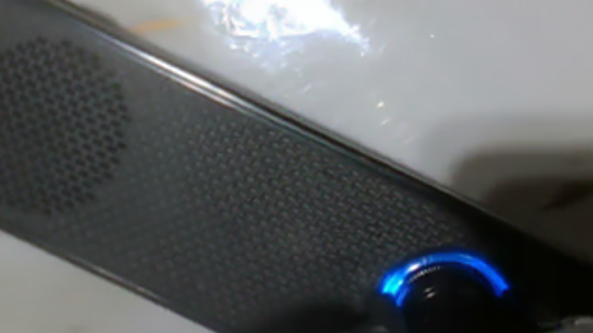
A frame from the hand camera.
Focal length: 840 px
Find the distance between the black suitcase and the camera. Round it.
Not in this picture
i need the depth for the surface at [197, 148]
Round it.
About 23cm
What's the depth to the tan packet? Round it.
Not in view
